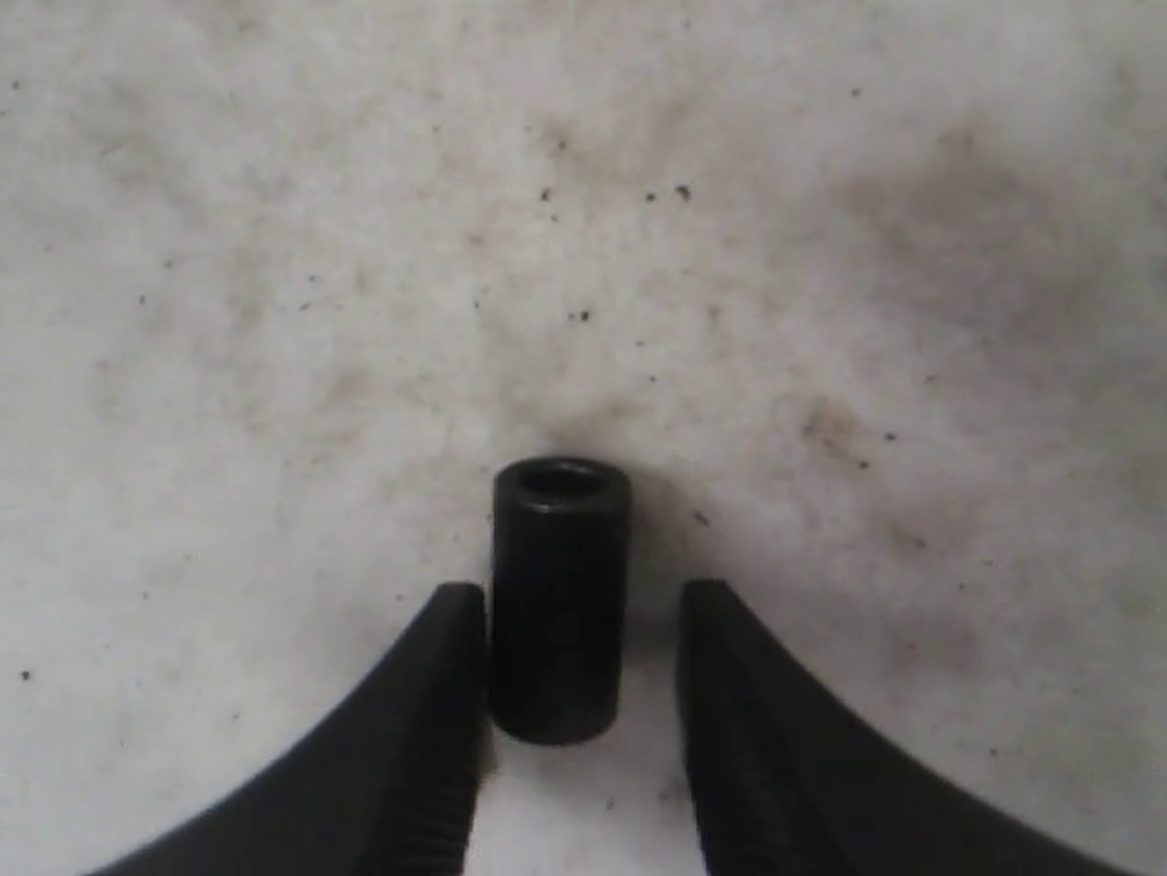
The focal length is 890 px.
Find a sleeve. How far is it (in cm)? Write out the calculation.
Pixel: (560, 548)
Endpoints: (554, 745), (564, 457)
Span in pixels = sqrt((564 - 554)^2 + (745 - 457)^2) = 288 px
True span ≈ 3.7 cm
Distance = focal length * true span / span in pixels = 890 * 3.7 / 288 = 11.4 cm
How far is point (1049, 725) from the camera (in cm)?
12.3
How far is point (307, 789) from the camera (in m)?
0.070
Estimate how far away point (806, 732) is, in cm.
8.1
